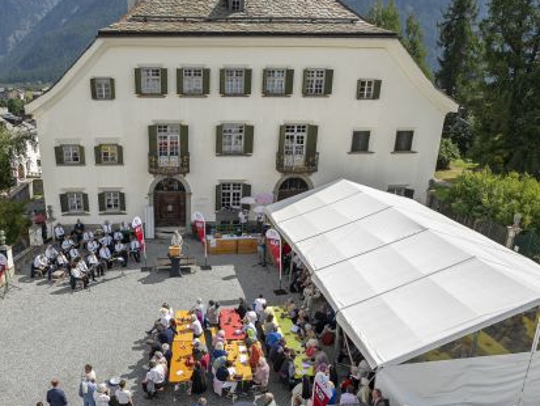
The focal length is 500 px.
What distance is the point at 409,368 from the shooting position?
11482 millimetres

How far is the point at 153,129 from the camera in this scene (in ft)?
83.5

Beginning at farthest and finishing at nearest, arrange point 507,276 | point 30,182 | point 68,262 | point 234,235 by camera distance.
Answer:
1. point 30,182
2. point 234,235
3. point 68,262
4. point 507,276

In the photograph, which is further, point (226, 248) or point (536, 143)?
point (536, 143)

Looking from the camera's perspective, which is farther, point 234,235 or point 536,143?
point 536,143

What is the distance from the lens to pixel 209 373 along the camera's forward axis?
13.3 m

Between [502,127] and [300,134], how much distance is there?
20.6 meters

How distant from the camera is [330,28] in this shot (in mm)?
26377

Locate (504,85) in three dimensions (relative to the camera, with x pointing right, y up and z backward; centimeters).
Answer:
(1683, 841, -4017)

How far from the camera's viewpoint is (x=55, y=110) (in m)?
24.2

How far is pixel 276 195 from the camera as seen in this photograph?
2812 cm

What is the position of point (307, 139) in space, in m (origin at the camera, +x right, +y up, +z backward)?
(1.84, 3.28, -27.24)

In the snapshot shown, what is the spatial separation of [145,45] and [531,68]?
29365mm

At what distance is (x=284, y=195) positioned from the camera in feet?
93.9

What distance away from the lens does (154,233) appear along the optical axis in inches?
1047

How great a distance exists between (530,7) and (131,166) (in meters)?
30.9

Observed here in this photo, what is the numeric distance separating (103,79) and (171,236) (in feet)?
28.3

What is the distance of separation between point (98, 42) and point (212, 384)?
17.5 m

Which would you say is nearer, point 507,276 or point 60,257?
point 507,276

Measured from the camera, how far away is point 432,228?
16.7 metres

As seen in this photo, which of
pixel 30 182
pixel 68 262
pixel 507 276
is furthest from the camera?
pixel 30 182

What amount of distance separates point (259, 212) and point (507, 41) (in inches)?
991

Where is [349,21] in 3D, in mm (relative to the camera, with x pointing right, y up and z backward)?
(3865, 9139, -27133)
